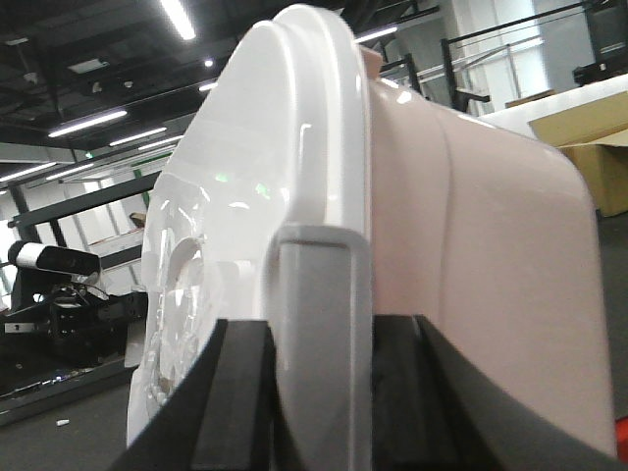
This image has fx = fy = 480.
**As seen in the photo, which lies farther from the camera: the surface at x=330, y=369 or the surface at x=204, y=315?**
the surface at x=204, y=315

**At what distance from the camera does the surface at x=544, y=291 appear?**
153 millimetres

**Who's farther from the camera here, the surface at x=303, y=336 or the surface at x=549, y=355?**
the surface at x=549, y=355

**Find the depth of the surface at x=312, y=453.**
93 millimetres

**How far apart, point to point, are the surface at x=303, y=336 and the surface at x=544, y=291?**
92 millimetres

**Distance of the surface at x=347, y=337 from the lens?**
98 millimetres

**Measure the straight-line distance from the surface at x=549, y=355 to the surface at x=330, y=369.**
90 millimetres

